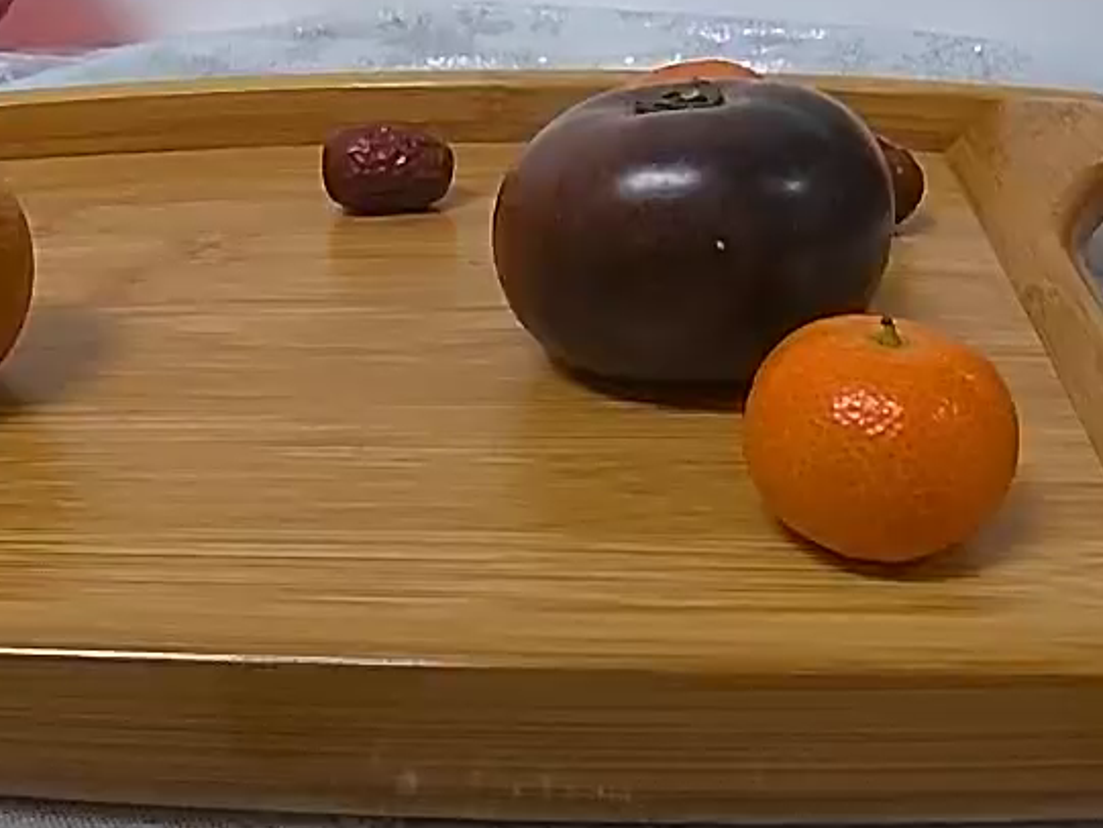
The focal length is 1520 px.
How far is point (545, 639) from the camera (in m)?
0.160
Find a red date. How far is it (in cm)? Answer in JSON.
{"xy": [384, 166], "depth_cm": 32.3}
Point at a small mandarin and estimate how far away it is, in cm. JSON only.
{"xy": [877, 437], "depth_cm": 19.7}
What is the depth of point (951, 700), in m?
0.161
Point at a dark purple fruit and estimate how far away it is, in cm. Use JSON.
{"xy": [694, 233], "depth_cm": 23.0}
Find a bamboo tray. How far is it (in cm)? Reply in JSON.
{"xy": [312, 712], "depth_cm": 16.2}
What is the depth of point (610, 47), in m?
0.547
